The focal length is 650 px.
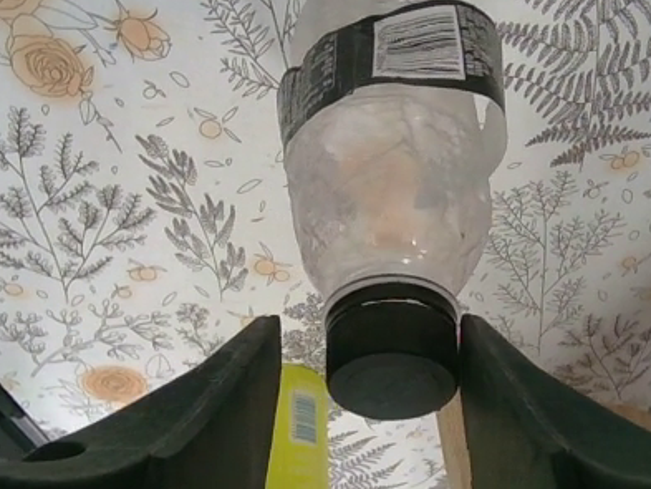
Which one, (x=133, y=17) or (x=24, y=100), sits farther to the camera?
(x=24, y=100)

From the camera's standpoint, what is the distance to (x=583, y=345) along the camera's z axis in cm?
41.2

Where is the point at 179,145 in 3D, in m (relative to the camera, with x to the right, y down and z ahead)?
(-0.062, -0.043, 0.286)

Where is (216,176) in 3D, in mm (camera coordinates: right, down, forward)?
(-49, -31, 299)

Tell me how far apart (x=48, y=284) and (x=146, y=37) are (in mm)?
156

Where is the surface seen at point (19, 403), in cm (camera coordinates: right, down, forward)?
(-19.2, 10.0, 42.3)

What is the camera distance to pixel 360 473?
524 mm

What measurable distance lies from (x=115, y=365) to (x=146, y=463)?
35.1 centimetres

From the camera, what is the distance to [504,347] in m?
0.117

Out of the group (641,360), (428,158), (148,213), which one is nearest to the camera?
(428,158)

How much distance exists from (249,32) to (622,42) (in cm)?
15.0

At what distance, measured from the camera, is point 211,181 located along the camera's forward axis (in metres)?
0.301

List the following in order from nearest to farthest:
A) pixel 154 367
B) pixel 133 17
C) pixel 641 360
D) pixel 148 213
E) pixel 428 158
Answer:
pixel 428 158
pixel 133 17
pixel 148 213
pixel 154 367
pixel 641 360

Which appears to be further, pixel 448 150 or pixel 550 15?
pixel 550 15

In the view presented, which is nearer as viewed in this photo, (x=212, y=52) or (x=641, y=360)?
(x=212, y=52)

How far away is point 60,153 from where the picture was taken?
11.27 inches

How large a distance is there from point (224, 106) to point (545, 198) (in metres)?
0.161

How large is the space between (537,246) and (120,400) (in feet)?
0.910

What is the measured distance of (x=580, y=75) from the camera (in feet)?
0.878

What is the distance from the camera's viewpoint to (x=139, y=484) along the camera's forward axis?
63 millimetres

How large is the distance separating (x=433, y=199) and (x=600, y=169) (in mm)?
192

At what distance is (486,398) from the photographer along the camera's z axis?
0.360 feet

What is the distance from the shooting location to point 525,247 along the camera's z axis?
343 mm
